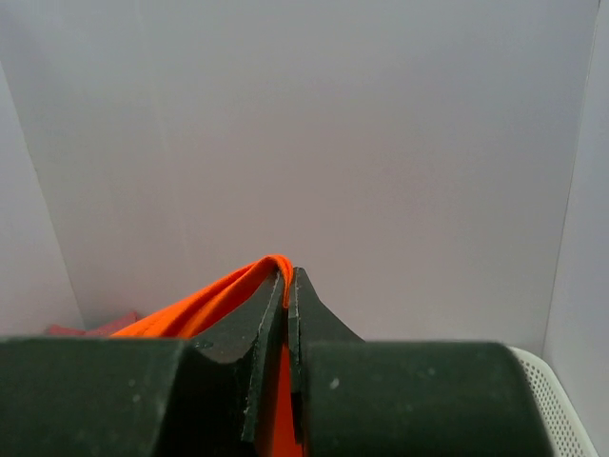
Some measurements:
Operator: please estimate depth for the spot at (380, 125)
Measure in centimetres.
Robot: 71.4 cm.
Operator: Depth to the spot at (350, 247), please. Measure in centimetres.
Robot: 82.3 cm.
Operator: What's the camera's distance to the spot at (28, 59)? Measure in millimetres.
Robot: 836 mm.
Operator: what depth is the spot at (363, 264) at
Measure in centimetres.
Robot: 83.0 cm.
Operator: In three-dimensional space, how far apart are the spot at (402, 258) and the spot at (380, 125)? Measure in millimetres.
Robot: 283 mm.
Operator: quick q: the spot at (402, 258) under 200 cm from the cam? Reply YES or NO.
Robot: YES.
